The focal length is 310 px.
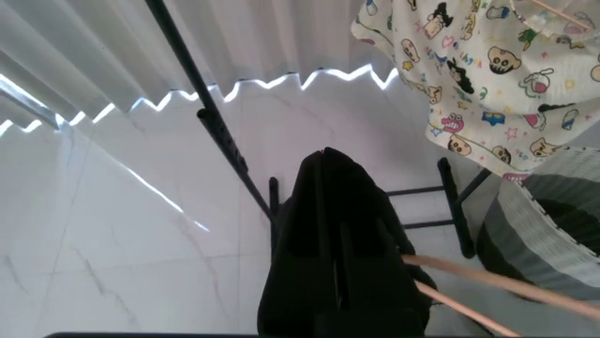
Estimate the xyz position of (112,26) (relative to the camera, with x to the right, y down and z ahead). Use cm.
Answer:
(-69.3, -54.5, 116.1)

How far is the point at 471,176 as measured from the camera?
4.143 feet

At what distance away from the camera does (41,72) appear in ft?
4.269

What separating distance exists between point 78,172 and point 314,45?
4.084ft

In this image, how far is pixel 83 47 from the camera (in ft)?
4.011

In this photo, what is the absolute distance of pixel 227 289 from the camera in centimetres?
117.6

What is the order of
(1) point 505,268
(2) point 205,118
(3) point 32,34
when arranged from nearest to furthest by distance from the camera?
(2) point 205,118, (1) point 505,268, (3) point 32,34

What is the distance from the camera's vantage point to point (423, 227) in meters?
1.196

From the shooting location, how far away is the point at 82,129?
1.541 m

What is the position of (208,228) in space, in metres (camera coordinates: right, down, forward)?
(-0.362, 0.245, 1.280)

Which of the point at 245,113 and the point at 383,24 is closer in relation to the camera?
the point at 383,24

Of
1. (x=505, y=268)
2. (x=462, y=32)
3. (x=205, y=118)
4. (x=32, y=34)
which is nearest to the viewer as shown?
(x=462, y=32)

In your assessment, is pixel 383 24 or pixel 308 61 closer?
pixel 383 24

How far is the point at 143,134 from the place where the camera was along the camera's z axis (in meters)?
1.492

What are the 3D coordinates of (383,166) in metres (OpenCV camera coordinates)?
(0.383, -0.014, 1.324)

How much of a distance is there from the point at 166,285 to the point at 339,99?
3.629 ft

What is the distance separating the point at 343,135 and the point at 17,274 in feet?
4.946

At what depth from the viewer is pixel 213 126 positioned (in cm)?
63.9

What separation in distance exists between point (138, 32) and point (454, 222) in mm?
1447

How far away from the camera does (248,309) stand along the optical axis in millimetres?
1134

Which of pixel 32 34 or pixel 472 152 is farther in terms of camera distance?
pixel 32 34

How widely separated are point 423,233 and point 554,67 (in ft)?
2.824

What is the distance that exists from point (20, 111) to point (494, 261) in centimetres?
213.5
